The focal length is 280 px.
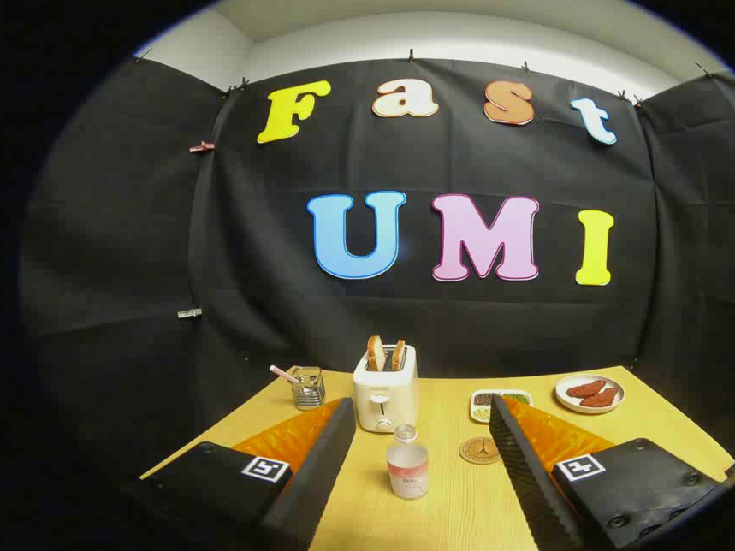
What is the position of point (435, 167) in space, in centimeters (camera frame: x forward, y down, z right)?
(83.8, -41.0, 20.4)

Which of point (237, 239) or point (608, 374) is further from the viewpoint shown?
point (237, 239)

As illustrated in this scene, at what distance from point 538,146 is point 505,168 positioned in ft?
0.64

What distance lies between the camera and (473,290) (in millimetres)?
826

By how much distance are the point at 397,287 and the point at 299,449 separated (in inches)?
30.86

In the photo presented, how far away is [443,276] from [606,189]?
77.0 cm

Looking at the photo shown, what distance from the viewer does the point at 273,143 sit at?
925 mm

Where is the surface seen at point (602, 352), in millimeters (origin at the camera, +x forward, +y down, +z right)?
(751, 342, 880)

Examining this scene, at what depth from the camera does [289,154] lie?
91.4 cm

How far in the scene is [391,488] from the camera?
0.33m

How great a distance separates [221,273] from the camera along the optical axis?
95.6 centimetres

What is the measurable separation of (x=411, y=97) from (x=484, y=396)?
3.838 ft

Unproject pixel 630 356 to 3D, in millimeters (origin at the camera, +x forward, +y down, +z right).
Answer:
(728, 385, 1060)

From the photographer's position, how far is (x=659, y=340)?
2.103 ft

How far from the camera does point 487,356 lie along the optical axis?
32.43 inches

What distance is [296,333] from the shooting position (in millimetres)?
918

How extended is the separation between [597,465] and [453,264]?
82.1cm

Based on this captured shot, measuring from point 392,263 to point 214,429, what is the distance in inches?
29.09

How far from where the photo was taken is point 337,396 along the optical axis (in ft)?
2.33

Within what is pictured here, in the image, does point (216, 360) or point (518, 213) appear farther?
point (216, 360)

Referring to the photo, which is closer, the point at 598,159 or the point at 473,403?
the point at 473,403
